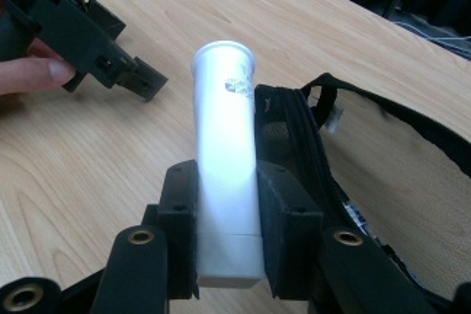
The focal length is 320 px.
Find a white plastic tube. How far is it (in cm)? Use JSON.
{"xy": [224, 137], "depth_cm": 11.4}
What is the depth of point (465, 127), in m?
0.294
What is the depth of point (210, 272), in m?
0.088
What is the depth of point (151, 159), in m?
0.231
